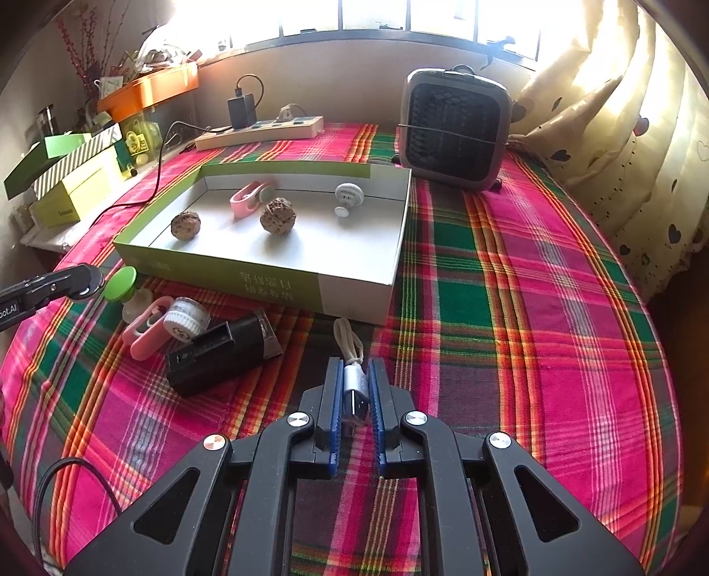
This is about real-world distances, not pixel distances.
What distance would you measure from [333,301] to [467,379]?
86 millimetres

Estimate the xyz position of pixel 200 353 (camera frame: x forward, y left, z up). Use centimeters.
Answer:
(12.1, 7.7, -2.8)

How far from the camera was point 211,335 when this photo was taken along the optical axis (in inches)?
5.12

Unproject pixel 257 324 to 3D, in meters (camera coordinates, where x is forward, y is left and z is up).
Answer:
(0.134, 0.049, -0.014)

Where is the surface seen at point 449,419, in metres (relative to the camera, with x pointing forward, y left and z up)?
(0.122, -0.048, -0.061)

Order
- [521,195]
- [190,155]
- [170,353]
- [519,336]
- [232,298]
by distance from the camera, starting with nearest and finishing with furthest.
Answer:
[170,353] → [519,336] → [232,298] → [521,195] → [190,155]

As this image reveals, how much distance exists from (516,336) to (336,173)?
0.677 feet

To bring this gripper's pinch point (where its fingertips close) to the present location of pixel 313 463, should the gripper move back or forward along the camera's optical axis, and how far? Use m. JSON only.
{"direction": "back", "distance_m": 0.067}

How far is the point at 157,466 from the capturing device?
98 millimetres

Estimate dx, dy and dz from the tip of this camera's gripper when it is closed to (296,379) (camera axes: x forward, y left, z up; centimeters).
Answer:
(0.9, 3.1, -0.6)

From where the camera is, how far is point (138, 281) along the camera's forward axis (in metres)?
0.186

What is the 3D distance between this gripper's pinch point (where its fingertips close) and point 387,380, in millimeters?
35

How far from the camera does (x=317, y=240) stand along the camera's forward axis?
0.209 m

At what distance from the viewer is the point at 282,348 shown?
0.491 feet

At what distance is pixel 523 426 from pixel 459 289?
0.100 metres

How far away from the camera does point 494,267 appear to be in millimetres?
191

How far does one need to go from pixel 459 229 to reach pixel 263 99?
57.3cm

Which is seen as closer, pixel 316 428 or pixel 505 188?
pixel 316 428

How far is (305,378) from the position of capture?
13.8cm

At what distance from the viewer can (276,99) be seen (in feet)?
1.604

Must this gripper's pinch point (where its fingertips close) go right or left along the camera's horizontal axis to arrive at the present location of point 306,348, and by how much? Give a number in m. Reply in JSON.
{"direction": "left", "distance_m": 0.027}

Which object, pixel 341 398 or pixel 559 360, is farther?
pixel 559 360

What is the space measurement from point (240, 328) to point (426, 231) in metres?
0.166

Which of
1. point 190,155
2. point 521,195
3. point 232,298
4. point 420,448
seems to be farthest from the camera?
point 190,155

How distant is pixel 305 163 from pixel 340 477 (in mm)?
252

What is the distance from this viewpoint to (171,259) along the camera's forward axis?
160 millimetres

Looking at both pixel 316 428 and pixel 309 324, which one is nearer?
pixel 316 428
